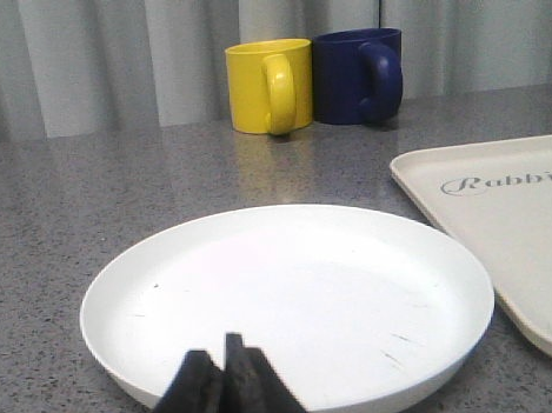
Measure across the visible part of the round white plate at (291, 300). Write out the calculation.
Real span ≈ 17.7 cm
Opposite edges: (90, 286), (482, 337)
Span in the image = √((482 - 90)² + (337 - 286)²) = 395 px
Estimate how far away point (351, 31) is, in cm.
62.6
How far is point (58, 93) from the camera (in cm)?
66.7
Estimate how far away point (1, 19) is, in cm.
64.0
